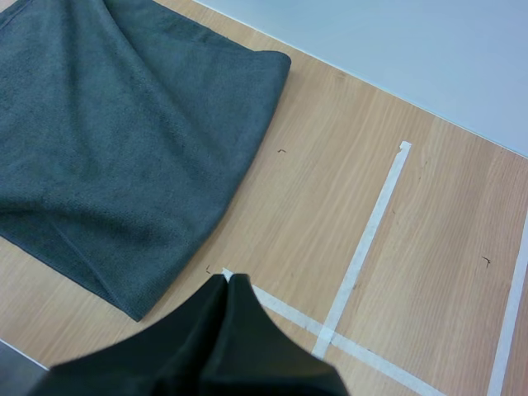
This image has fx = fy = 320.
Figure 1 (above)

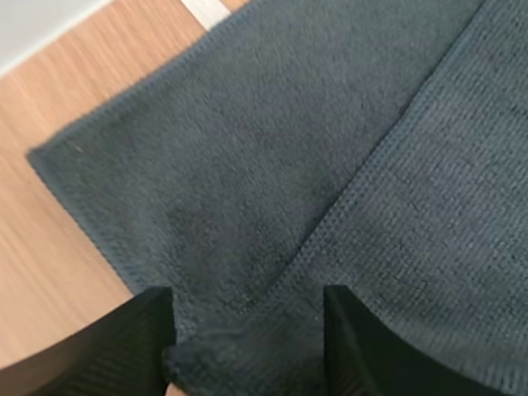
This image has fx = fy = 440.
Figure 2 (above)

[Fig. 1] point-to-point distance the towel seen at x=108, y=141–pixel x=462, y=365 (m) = 0.43
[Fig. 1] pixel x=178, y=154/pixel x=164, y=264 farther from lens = pixel x=178, y=154
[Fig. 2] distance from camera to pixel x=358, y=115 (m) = 0.15
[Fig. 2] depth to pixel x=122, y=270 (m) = 0.14
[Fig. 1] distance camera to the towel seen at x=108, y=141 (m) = 0.35
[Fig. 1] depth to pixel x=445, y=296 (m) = 0.33
